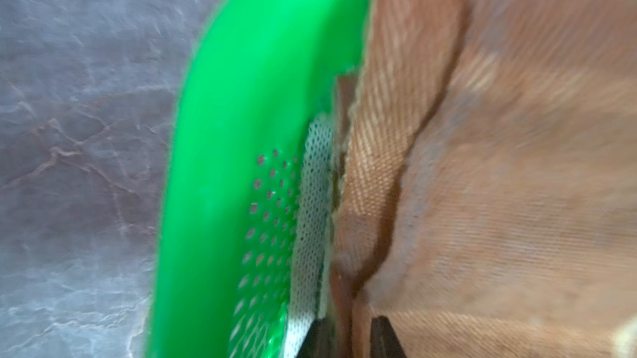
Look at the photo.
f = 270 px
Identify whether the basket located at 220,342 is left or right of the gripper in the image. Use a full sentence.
The lateral correction needed for the basket located at 220,342 is to the left.
